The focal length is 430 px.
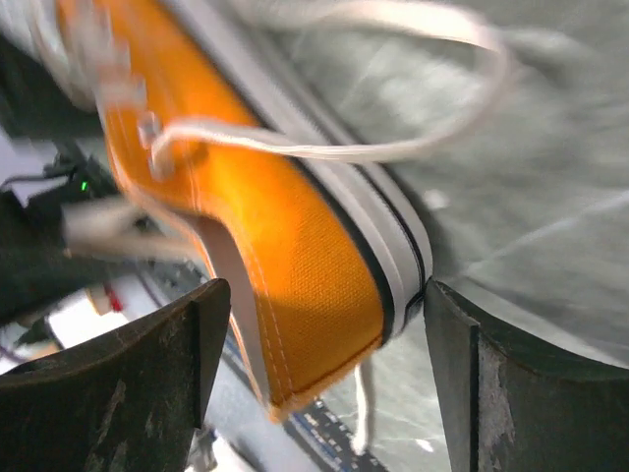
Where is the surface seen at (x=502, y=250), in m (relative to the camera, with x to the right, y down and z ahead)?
(0.061, 0.005, 0.134)

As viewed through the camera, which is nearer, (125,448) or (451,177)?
(125,448)

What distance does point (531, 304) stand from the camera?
0.14 m

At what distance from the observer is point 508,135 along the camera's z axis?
0.11 m

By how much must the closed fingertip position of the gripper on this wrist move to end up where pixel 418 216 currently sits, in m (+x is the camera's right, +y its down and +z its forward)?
(0.034, -0.025, 0.005)

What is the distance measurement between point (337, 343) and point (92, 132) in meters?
0.18

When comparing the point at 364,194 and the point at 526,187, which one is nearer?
the point at 526,187

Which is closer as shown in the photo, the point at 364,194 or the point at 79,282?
the point at 364,194

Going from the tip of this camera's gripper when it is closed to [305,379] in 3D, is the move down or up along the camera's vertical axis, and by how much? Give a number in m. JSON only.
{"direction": "down", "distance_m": 0.029}

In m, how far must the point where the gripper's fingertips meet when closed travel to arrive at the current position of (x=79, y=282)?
0.11

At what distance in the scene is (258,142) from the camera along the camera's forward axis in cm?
14.0

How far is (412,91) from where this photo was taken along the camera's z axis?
5.14 inches

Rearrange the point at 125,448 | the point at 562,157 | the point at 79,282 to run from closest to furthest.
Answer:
the point at 125,448, the point at 562,157, the point at 79,282

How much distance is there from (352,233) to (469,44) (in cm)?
6.5

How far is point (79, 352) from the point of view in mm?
90

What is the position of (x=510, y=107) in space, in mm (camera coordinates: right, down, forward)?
(52, -34, 110)

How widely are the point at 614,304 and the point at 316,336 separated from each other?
0.09 m

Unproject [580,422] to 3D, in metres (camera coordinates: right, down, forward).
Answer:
(0.034, 0.024, 0.052)

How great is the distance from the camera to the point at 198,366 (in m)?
0.12

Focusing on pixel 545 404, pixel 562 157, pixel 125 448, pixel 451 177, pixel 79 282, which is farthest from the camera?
pixel 79 282

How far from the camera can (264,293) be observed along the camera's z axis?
0.14m

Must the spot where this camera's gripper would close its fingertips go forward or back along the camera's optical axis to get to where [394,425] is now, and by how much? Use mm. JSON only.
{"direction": "forward", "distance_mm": 104}

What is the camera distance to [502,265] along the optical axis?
0.14m

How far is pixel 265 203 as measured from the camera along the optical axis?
14.2 cm

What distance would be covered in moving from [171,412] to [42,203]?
0.43 metres

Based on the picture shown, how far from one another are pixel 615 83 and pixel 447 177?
2.15 inches

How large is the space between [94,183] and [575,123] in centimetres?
47.8
